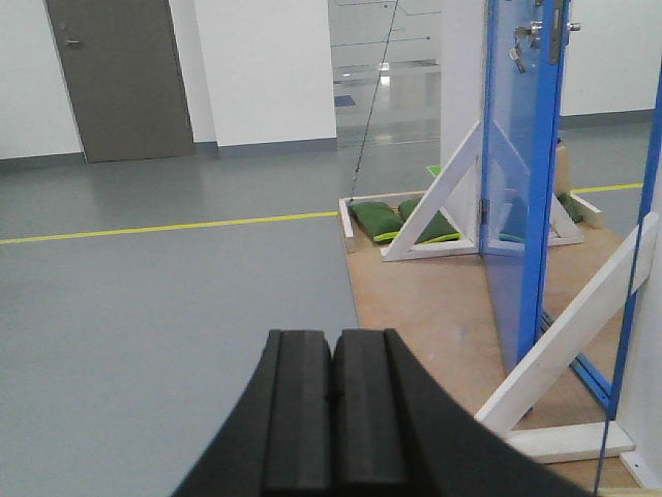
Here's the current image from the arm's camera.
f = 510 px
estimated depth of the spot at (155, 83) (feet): 13.8
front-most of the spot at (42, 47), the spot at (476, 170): spot at (476, 170)
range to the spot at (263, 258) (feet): 7.9
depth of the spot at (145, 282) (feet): 7.4
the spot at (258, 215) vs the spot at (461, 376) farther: spot at (258, 215)
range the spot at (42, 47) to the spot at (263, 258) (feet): 9.9
